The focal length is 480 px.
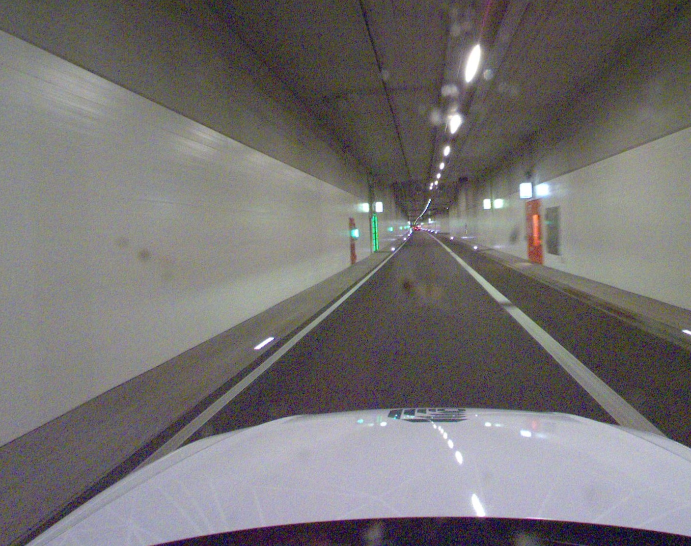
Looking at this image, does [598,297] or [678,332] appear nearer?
[678,332]

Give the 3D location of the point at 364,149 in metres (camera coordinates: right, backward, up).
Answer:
(0.88, -20.15, 5.23)

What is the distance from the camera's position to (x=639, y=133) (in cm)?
850

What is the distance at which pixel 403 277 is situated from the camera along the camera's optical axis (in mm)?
14737

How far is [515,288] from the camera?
11.0 m

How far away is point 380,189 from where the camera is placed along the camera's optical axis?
35.2 metres

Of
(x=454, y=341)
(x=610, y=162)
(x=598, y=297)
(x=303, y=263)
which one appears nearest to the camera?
(x=454, y=341)

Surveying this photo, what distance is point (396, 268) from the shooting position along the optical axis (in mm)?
18116

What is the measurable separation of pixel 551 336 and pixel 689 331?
6.27 ft

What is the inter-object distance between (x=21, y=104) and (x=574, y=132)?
41.0ft

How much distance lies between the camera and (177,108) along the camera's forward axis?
6346mm

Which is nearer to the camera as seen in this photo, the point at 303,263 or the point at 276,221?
the point at 276,221

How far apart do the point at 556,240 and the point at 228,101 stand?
1144cm

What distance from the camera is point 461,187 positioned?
5012cm

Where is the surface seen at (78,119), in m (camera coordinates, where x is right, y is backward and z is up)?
(-2.37, -4.65, 1.40)

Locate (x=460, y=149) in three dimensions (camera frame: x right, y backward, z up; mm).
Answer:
(5242, -20564, 5480)

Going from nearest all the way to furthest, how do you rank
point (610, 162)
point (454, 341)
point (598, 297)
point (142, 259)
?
point (142, 259)
point (454, 341)
point (598, 297)
point (610, 162)

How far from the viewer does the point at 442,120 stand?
46.6 ft

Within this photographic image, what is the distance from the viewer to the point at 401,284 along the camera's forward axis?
1307cm

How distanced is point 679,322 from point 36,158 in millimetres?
7943

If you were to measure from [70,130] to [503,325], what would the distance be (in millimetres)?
5894

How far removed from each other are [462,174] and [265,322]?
85.1 feet

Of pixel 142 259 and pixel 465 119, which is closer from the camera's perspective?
pixel 142 259
